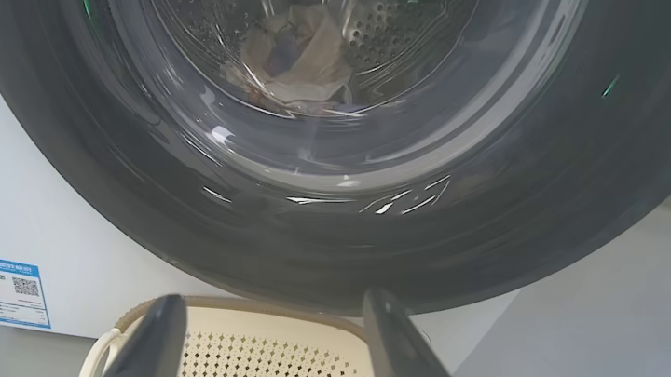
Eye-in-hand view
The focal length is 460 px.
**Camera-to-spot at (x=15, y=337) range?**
The depth at the spot at (x=15, y=337) is 19.2 in.

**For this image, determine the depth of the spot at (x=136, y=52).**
From the viewpoint of this photo, the spot at (x=136, y=52) is 12.5 in away.

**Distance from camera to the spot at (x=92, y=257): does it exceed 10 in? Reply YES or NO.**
YES

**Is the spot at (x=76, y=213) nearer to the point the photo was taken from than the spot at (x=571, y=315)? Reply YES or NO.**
YES

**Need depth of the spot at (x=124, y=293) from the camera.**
Seen from the camera, the spot at (x=124, y=293) lies at a depth of 17.9 in.

